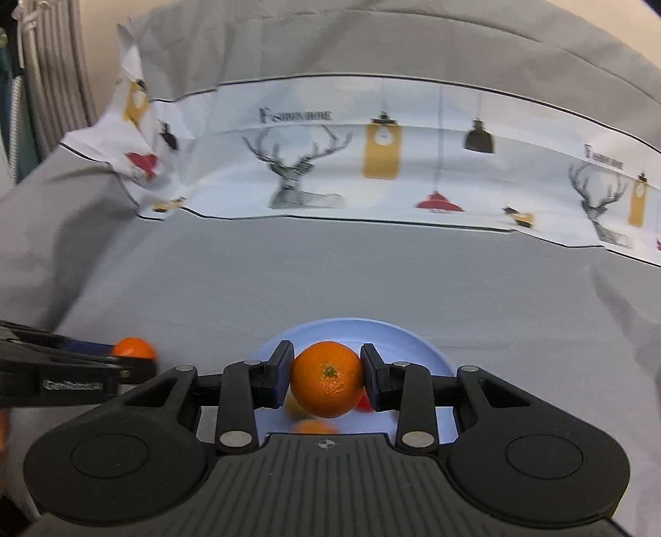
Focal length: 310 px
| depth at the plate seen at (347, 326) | 293 mm |
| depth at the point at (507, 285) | 345 mm |
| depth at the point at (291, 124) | 507 mm |
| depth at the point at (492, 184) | 481 mm |
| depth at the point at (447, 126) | 459 mm |
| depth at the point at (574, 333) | 282 mm |
